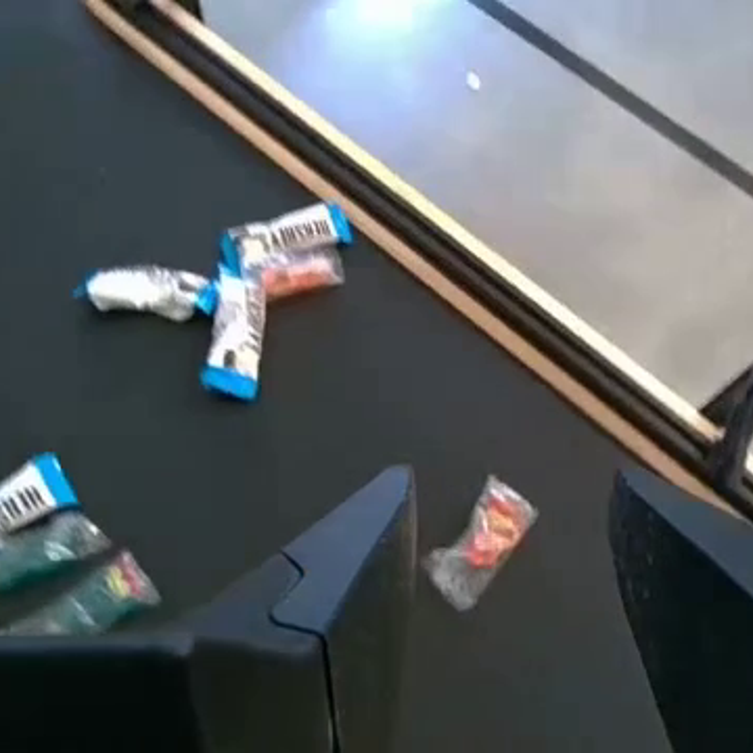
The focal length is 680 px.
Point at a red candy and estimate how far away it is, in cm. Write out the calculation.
Position in the image: (486, 542)
Opposite edges: (442, 593), (518, 491)
Apparent size = √((518 − 442)² + (593 − 491)²) = 127 px
Physical size ≈ 7.9 cm
Depth = focal length × physical size ÷ apparent size = 680 × 7.9 ÷ 127 = 42.3 cm
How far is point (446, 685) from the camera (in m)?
0.382
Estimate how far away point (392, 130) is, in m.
1.737
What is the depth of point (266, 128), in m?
0.540
